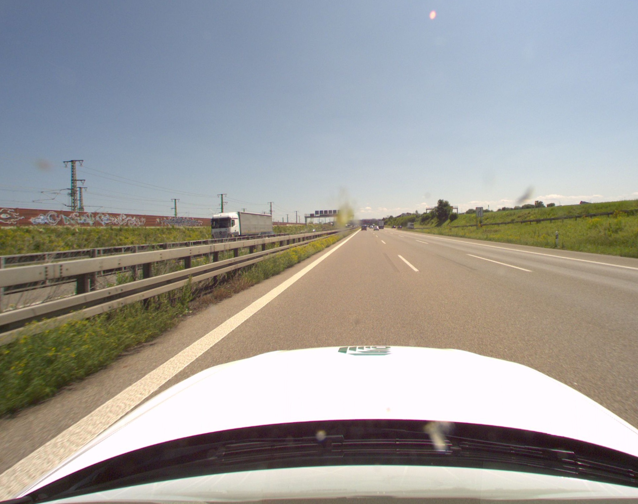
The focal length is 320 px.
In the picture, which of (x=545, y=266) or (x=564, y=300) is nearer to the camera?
(x=564, y=300)

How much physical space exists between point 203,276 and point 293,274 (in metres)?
3.54

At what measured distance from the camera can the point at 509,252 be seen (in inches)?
644

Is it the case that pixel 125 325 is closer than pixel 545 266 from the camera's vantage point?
Yes

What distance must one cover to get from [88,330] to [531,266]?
40.1 feet

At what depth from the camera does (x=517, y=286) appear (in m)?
7.35

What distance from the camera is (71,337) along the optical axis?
3.70m

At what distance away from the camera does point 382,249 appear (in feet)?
67.1

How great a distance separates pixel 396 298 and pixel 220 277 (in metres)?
4.71

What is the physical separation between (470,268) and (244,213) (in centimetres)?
3511

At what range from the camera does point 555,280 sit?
7.97 m

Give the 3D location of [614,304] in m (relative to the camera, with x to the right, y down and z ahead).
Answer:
(5.51, 0.99, 5.43)

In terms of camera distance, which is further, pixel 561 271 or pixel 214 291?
pixel 561 271

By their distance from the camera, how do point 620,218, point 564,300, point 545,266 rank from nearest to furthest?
point 564,300
point 545,266
point 620,218

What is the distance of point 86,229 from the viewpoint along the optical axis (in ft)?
149

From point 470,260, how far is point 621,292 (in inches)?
267

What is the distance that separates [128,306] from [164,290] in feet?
4.14

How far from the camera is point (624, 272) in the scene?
8.95 meters

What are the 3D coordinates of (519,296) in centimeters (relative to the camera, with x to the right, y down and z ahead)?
(421, 93, 633)

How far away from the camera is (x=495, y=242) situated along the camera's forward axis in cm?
2560

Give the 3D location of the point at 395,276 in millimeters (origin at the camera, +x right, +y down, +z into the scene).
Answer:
(2317, 732, 9435)

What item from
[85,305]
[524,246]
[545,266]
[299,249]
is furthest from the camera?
[524,246]

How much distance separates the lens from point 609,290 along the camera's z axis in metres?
6.53
